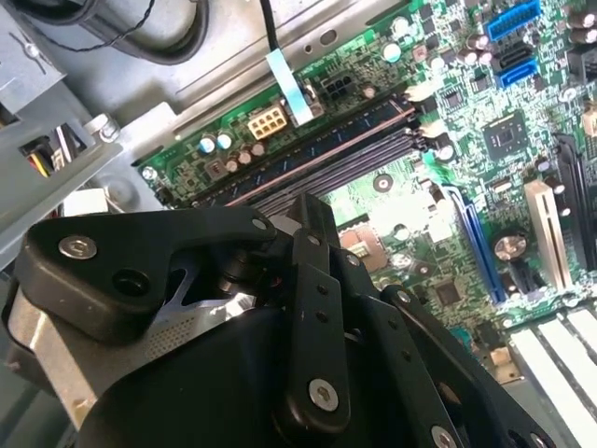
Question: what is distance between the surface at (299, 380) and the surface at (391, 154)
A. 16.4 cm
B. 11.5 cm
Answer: A

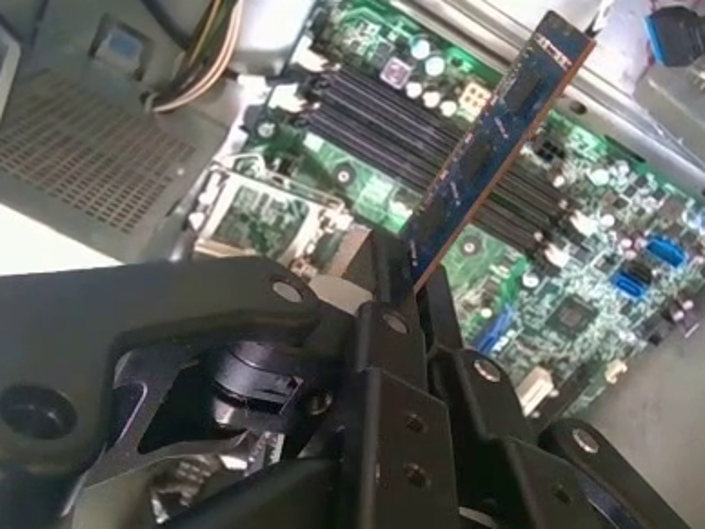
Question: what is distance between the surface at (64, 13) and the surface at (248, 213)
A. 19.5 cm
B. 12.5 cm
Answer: B

